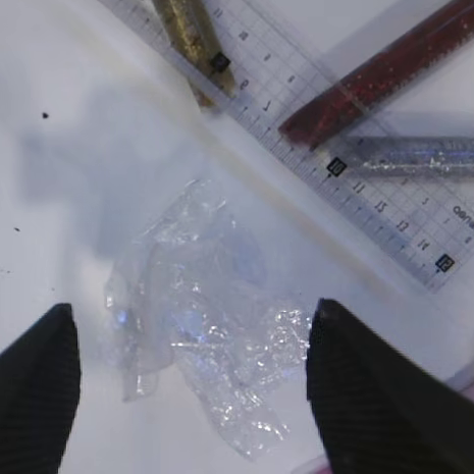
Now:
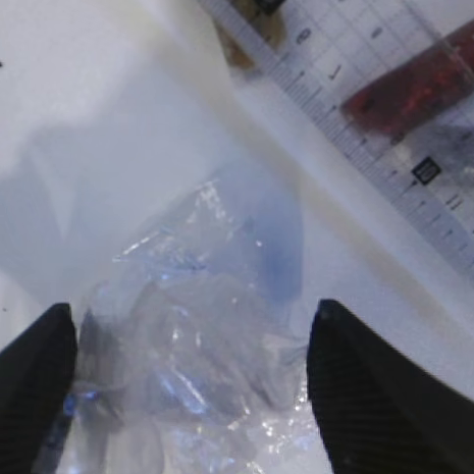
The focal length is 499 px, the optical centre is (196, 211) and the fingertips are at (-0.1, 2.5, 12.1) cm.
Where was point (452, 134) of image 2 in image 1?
[351, 141]
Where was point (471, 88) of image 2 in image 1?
[359, 110]
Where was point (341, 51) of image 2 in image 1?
[270, 92]
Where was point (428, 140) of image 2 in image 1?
[336, 146]
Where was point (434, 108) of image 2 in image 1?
[337, 125]
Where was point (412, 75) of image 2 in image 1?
[319, 105]
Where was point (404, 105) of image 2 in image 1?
[316, 124]
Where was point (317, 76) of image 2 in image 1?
[256, 109]
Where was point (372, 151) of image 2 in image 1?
[298, 156]
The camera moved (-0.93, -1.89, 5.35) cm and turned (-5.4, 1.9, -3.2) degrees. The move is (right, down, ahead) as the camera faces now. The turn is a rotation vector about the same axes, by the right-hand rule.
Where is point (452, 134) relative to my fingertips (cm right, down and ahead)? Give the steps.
In image 1: (351, 141)
Lens distortion: small
Corrected for the turn = (351, 141) rotated by (5.4, -1.9, 3.2) degrees = (340, 102)
Disparity in x = 340 - 452 = -112 px
Pixels from centre = 340 - 196 = 144 px
Depth = (focal length × move right - pixels from centre × move ahead) / disparity = (499 × (-0.93) - 144 × 5.35) / (-112) = (-464.07 - 770.4) / (-112) = -1234.47 / (-112) = 11.0 cm
Right of the camera = (x - centre x) × depth / focal length = (452 - 196) × 11.0 / 499 = 5.6 cm
Down from the camera = (y - centre y) × depth / focal length = (134 - 211) × 11.0 / 499 = -1.7 cm
Offset = (right, down, depth) - fingertips = (5.6, -1.7, 11.0) - (-0.1, 2.5, 12.1) = (5.7, -4.2, -1.1) cm
Between the fingers? no
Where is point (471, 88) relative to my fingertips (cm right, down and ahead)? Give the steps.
In image 1: (359, 110)
Lens distortion: small
Corrected for the turn = (359, 110) rotated by (5.4, -1.9, 3.2) degrees = (351, 70)
Disparity in x = 351 - 471 = -120 px
Pixels from centre = 351 - 196 = 155 px
Depth = (focal length × move right - pixels from centre × move ahead) / disparity = (499 × (-0.93) - 155 × 5.35) / (-120) = (-464.07 - 829.25) / (-120) = -1293.32 / (-120) = 10.8 cm
Right of the camera = (x - centre x) × depth / focal length = (471 - 196) × 10.8 / 499 = 6.0 cm
Down from the camera = (y - centre y) × depth / focal length = (88 - 211) × 10.8 / 499 = -2.7 cm
Offset = (right, down, depth) - fingertips = (6.0, -2.7, 10.8) - (-0.1, 2.5, 12.1) = (6.1, -5.2, -1.3) cm
Between the fingers? no
